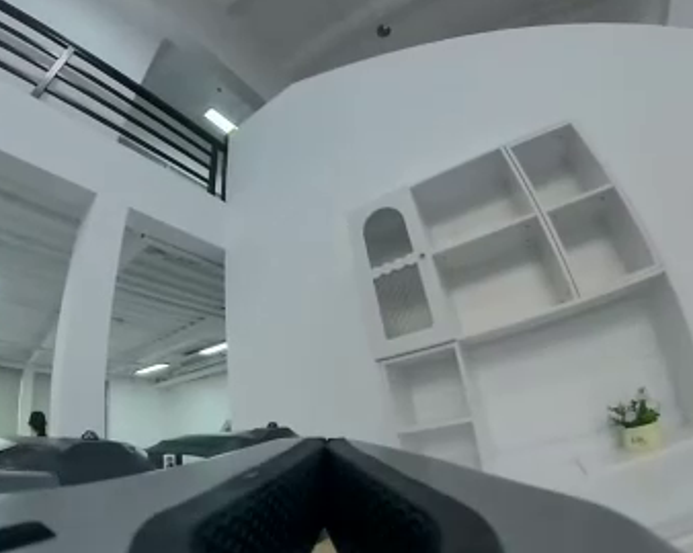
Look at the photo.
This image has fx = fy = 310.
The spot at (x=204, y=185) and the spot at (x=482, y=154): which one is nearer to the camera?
the spot at (x=482, y=154)
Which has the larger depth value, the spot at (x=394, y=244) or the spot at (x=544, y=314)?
the spot at (x=394, y=244)
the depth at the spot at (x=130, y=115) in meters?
about 2.09 metres
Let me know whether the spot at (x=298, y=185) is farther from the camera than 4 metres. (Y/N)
N
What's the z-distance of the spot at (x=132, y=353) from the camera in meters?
about 4.58 metres
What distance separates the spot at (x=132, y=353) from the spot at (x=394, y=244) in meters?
about 5.35 metres
